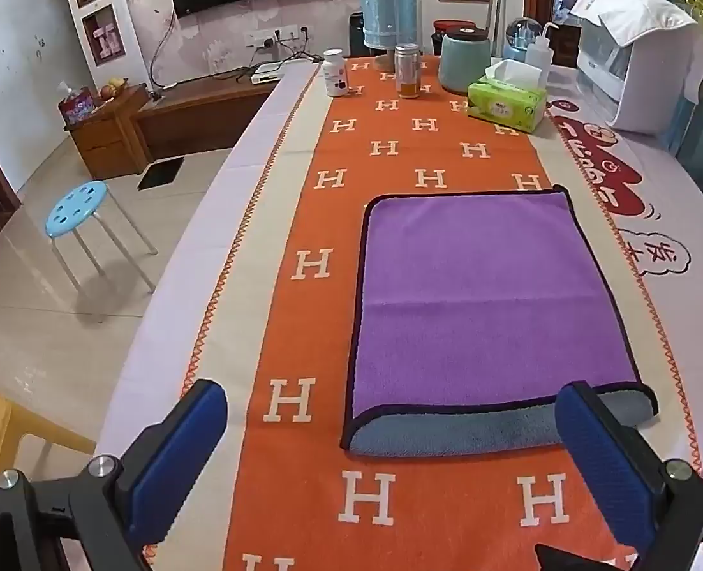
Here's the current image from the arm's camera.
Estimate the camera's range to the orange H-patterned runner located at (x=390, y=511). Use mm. around 282 mm
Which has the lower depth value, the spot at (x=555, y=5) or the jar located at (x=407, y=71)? the jar located at (x=407, y=71)
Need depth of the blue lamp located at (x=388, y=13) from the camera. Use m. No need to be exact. around 0.73 m
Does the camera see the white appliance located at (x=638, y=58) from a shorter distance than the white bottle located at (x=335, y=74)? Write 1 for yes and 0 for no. 1
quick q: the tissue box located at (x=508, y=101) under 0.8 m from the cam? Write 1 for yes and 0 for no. 1
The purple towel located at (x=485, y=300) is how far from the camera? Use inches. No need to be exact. around 16 in
